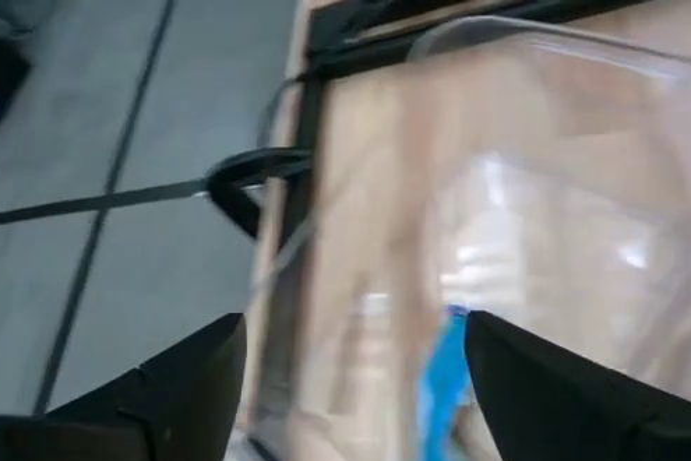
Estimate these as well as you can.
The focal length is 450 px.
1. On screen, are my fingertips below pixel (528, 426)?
No.
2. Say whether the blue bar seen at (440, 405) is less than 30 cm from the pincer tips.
Yes.
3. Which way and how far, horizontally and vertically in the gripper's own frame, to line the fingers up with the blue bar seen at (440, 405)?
Right by 5.8 cm; down by 11.0 cm.
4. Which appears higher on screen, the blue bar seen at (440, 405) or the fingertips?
The fingertips.
